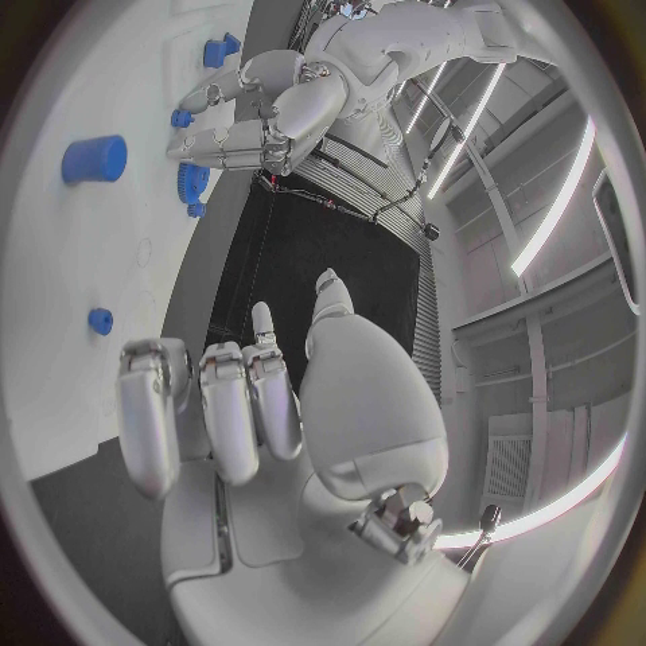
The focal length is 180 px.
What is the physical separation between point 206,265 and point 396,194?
2.17 m

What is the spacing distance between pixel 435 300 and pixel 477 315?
20.51 inches

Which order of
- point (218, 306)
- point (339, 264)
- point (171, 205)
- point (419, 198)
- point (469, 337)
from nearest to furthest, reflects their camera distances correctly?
point (171, 205)
point (218, 306)
point (339, 264)
point (469, 337)
point (419, 198)

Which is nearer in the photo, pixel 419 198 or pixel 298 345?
pixel 298 345

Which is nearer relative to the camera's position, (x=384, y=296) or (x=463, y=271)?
(x=384, y=296)

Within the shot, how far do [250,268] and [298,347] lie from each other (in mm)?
437

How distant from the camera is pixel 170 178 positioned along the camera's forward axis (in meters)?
0.13

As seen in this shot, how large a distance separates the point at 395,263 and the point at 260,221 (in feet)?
3.22

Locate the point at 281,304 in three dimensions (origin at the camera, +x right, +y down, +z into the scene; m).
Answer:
(-0.190, -0.077, 0.978)

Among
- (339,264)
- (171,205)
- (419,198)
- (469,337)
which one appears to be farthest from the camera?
(419,198)

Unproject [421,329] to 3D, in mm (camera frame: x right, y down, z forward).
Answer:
(1024, 52, 1596)

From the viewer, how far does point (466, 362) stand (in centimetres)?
181.2

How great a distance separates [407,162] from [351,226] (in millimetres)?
1938

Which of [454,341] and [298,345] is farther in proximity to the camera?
[454,341]

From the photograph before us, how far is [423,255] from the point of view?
1813mm

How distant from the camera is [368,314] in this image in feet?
3.78

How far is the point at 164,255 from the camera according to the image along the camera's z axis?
0.16 metres

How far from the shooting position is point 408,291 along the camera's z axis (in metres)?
1.34

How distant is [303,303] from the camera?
3.338 feet

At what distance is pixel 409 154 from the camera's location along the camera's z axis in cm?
209.6

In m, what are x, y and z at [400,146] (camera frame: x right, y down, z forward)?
(1.249, -2.113, 2.051)

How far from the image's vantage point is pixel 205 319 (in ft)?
1.49

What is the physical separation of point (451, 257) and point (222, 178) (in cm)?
288.4
